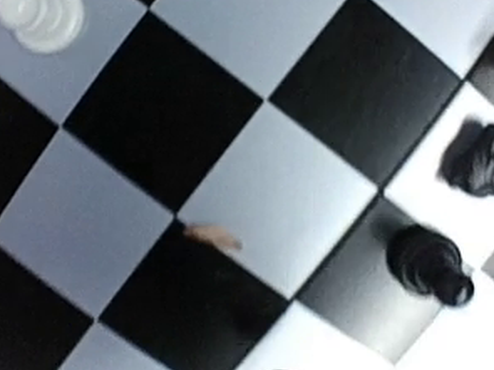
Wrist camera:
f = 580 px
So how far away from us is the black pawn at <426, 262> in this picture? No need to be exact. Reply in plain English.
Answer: Along the camera's viewing axis, the black pawn at <426, 262> is 12 cm out.
